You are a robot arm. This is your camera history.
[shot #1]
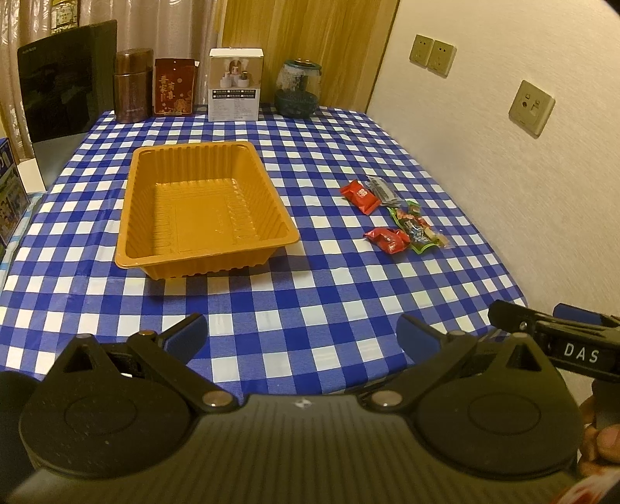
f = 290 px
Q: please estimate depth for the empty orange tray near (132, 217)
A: Approximately 32.0 cm.
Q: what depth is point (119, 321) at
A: Approximately 27.6 cm.
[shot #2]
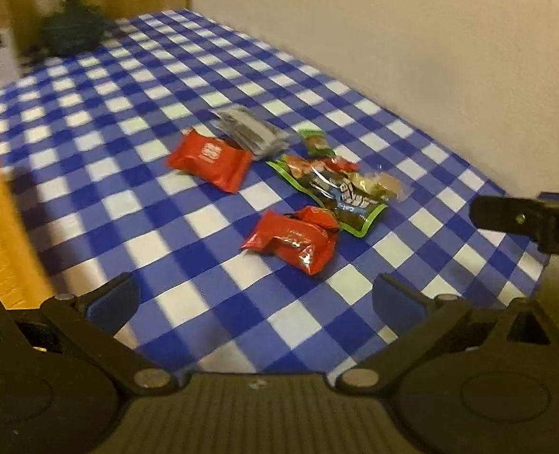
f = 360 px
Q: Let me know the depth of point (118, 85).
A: Approximately 42.0 cm.
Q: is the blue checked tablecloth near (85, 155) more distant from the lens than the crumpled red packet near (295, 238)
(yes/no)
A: Yes.
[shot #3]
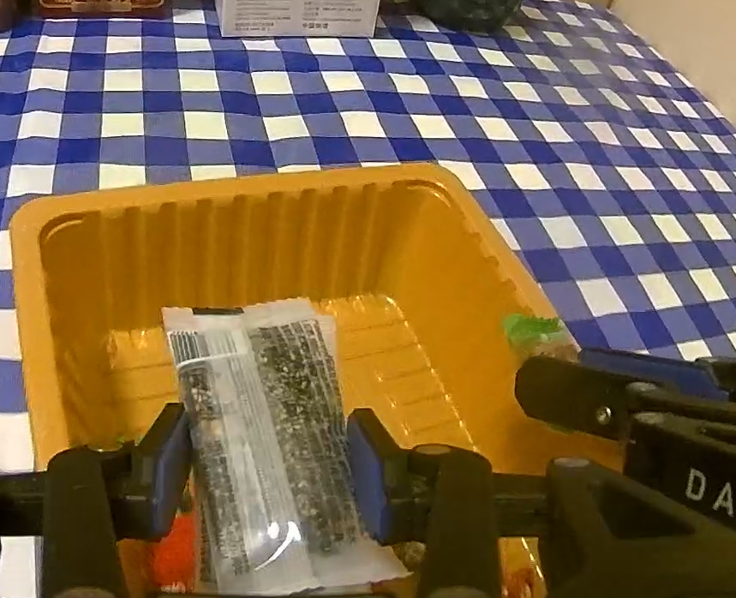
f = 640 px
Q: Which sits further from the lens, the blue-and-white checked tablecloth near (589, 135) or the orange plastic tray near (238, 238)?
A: The blue-and-white checked tablecloth.
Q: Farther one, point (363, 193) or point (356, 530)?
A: Point (363, 193).
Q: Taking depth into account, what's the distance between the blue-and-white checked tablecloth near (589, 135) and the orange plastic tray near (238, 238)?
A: Approximately 34.5 cm.
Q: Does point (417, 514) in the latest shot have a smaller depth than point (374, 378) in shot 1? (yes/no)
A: Yes.
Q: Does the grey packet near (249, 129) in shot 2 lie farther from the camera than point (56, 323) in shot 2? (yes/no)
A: Yes.
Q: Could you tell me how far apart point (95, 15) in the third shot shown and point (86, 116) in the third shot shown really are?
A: Approximately 14.6 cm.
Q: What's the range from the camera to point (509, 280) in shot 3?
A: Approximately 28.3 cm.
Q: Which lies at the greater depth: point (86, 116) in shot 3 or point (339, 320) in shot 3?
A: Point (86, 116) in shot 3.
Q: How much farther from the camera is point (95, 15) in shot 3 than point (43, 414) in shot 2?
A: 40.9 cm.
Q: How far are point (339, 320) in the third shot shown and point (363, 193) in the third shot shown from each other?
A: Approximately 6.5 cm.
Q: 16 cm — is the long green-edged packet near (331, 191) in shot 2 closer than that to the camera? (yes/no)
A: No.
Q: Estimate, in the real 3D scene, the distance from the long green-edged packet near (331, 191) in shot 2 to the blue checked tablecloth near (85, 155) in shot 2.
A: Approximately 24.6 cm.
